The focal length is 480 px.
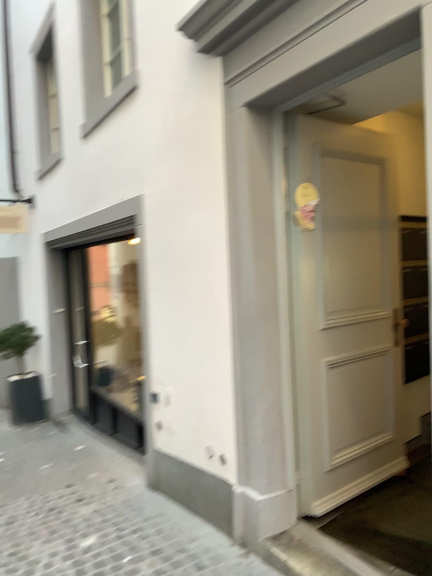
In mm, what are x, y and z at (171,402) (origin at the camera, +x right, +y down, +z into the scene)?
(-317, 871, 3449)

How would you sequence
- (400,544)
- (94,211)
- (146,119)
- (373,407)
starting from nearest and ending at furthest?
1. (400,544)
2. (373,407)
3. (146,119)
4. (94,211)

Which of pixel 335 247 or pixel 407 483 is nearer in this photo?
pixel 335 247

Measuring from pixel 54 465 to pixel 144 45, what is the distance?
371 cm

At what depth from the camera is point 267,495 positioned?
2.61m

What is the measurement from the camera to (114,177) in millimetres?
4184

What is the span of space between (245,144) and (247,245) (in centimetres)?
54

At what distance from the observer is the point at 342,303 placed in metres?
2.90

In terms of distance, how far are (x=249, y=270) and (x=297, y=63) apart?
1.02 meters

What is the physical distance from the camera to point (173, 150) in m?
3.16

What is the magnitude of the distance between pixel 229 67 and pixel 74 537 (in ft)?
9.65

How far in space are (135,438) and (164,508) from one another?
168 cm

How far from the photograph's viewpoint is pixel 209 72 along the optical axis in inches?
109

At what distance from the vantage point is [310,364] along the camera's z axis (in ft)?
8.97

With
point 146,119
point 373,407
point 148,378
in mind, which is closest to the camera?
point 373,407

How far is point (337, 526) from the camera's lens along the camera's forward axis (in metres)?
2.68

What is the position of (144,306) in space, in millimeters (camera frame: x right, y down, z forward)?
(-549, 188, 3705)

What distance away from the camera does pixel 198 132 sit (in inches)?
114

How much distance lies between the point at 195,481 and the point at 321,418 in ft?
3.30

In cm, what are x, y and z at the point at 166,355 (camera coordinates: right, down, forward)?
(-35, 53, 347)

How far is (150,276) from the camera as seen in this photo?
11.7 ft

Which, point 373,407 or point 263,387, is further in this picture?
point 373,407

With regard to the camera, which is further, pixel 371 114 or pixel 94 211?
pixel 94 211
